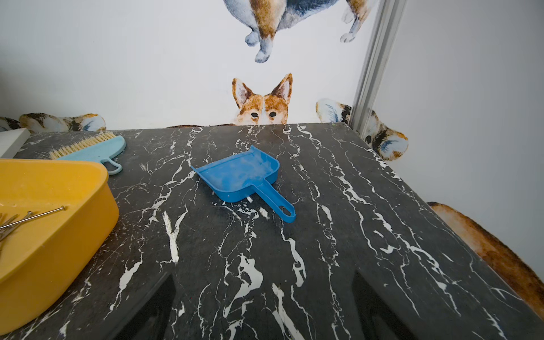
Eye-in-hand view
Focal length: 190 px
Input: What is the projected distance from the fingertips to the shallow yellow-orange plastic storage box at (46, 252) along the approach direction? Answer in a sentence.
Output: Moving straight along its axis, the tool tip reaches the level of the shallow yellow-orange plastic storage box at (46, 252) after 4.9 centimetres.
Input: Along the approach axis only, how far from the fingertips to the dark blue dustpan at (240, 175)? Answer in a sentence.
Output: Depth-wise, along the approach, the dark blue dustpan at (240, 175) lies in front of the fingers by 22.3 centimetres.
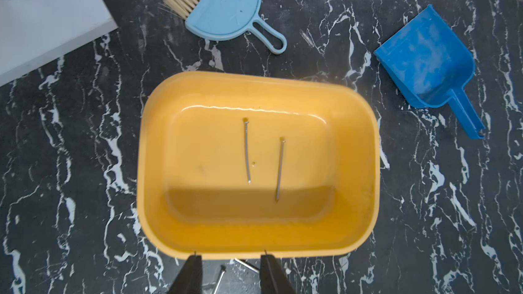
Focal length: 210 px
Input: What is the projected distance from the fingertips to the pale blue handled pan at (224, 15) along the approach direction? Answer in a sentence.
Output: Moving straight along its axis, the tool tip reaches the level of the pale blue handled pan at (224, 15) after 24.0 centimetres.
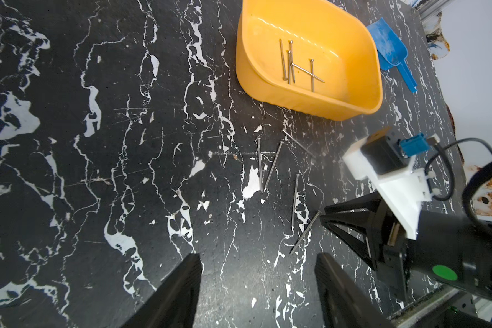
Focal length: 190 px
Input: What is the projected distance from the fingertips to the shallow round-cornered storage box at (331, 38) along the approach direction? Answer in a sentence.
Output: Moving straight along its axis, the tool tip reaches the level of the shallow round-cornered storage box at (331, 38) after 32.9 centimetres.
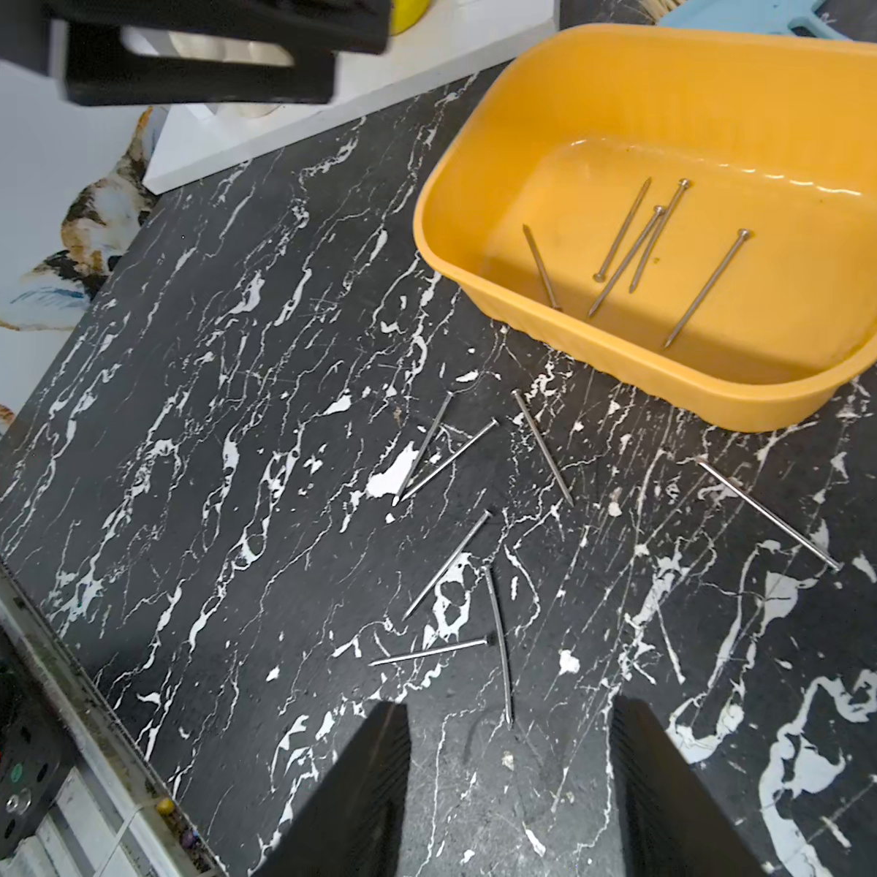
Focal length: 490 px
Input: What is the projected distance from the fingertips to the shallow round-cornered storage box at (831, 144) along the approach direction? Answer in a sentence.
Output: Moving straight along its axis, the tool tip reaches the level of the shallow round-cornered storage box at (831, 144) after 22.2 centimetres.
